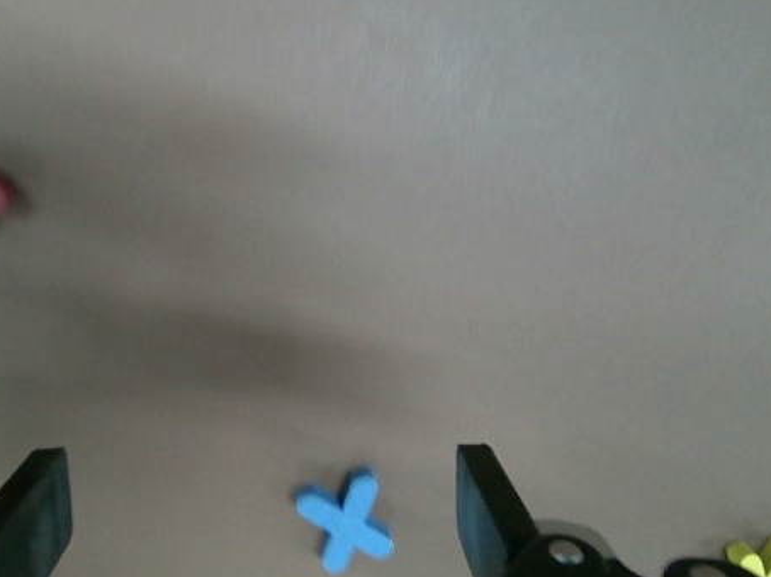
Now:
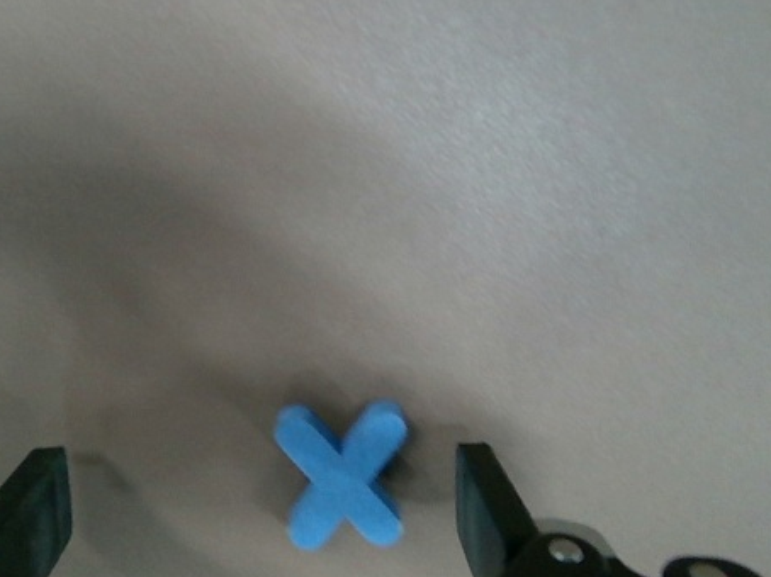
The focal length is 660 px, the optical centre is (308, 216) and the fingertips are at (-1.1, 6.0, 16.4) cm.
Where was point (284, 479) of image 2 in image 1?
[310, 530]
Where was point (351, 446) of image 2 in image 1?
[345, 502]
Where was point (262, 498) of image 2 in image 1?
[293, 547]
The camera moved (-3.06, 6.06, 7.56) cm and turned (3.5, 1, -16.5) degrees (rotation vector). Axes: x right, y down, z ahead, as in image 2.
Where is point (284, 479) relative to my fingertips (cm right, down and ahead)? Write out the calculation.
Same point in image 1: (310, 530)
Lens distortion: small
With the camera's turn undone = (310, 530) rotated by (-3.5, -1, 16.5) degrees = (200, 566)
Shift in y = 566 - 479 = 87 px
Pixels from centre = 566 - 216 = 350 px
Depth = (focal length × move down - pixels from centre × move ahead) / shift = (660 × 6.06 - 350 × 7.56) / 87 = (3999.6 - 2646) / 87 = 1353.6 / 87 = 15.6 cm
Right of the camera = (x - centre x) × depth / focal length = (284 - 308) × 15.6 / 660 = -0.6 cm
Down from the camera = (y - centre y) × depth / focal length = (479 - 216) × 15.6 / 660 = 6.2 cm
From the fingertips = (right, down, depth) - fingertips = (-0.6, 6.2, 15.6) - (-1.1, 6.0, 16.4) = (0.5, 0.2, -0.8) cm
Is that point where the fingertips would close? yes
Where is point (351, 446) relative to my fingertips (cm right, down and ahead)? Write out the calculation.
Same point in image 1: (345, 502)
Lens distortion: small
With the camera's turn undone = (345, 502) rotated by (-3.5, -1, 16.5) degrees = (243, 548)
Shift in x = 243 - 351 = -108 px
Pixels from centre = 243 - 308 = -65 px
Depth = (focal length × move right - pixels from centre × move ahead) / shift = (660 × (-3.06) - (-65) × 7.56) / (-108) = (-2019.6 - (-491.4)) / (-108) = -1528.2 / (-108) = 14.2 cm
Right of the camera = (x - centre x) × depth / focal length = (351 - 308) × 14.2 / 660 = 0.9 cm
Down from the camera = (y - centre y) × depth / focal length = (446 - 216) × 14.2 / 660 = 4.9 cm
From the fingertips = (right, down, depth) - fingertips = (0.9, 4.9, 14.2) - (-1.1, 6.0, 16.4) = (2.0, -1.1, -2.2) cm
Is that point where the fingertips would close? maybe
